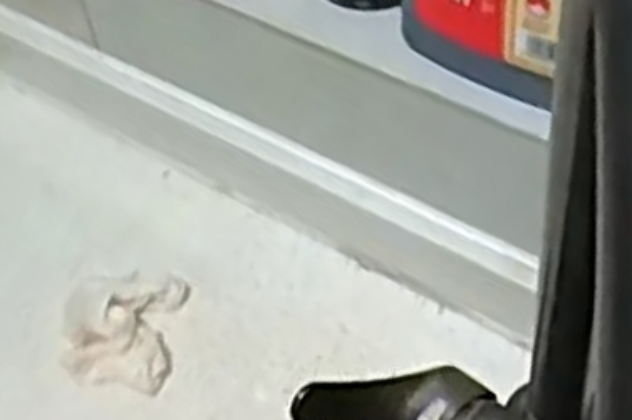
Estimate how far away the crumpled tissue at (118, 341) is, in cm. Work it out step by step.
Edges: (66, 301), (187, 300)
Real size ≈ 6.5 cm
Size in the image = sqrt((187 - 66)^2 + (301 - 300)^2) = 121 px
Focal length ≈ 1130 px
Depth = focal length * real size / size in the image = 1130 * 6.5 / 121 = 60.7 cm
